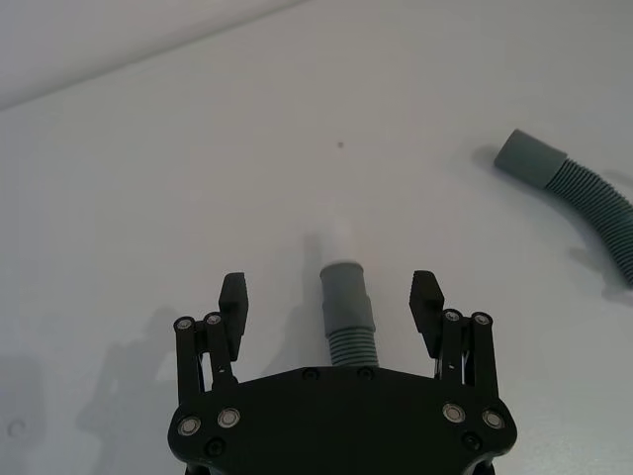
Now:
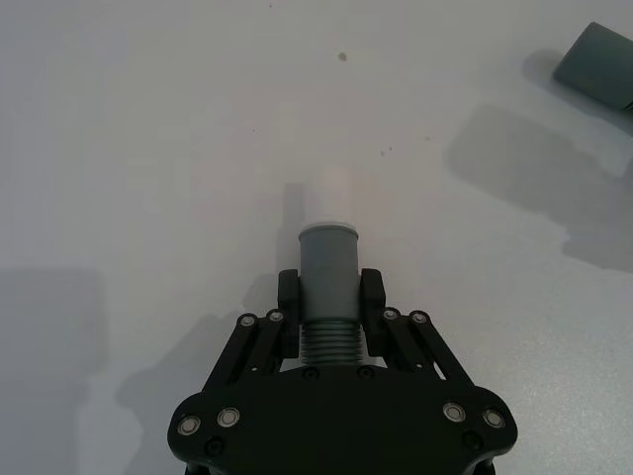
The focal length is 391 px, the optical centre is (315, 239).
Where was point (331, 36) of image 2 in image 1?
[331, 132]
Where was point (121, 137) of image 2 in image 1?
[179, 198]
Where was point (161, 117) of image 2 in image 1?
[208, 185]
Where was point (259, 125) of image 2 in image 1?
[279, 193]
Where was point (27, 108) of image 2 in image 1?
[113, 177]
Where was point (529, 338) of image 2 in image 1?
hidden
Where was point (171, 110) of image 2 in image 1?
[215, 181]
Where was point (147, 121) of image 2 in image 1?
[198, 188]
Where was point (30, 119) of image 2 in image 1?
[115, 184]
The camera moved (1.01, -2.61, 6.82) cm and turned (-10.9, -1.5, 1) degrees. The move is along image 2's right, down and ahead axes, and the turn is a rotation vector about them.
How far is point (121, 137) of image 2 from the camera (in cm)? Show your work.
In image 1: (179, 198)
Lens distortion: small
With the camera's turn undone = (179, 198) rotated by (10.9, 1.5, -1) degrees = (184, 123)
Disparity in x = 184 - 121 = 63 px
Pixels from centre = 184 - 315 = -131 px
Depth = (focal length * move right - pixels from centre * move ahead) / disparity = (391 * 1.01 - (-131) * 6.82) / 63 = (394.91 - (-893.42)) / 63 = 1288.33 / 63 = 20.4 cm
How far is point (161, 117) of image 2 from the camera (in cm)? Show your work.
In image 1: (208, 185)
Lens distortion: small
With the camera's turn undone = (208, 185) rotated by (10.9, 1.5, -1) degrees = (213, 109)
Disparity in x = 213 - 161 = 52 px
Pixels from centre = 213 - 315 = -102 px
Depth = (focal length * move right - pixels from centre * move ahead) / disparity = (391 * 1.01 - (-102) * 6.82) / 52 = (394.91 - (-695.64)) / 52 = 1090.55 / 52 = 21.0 cm
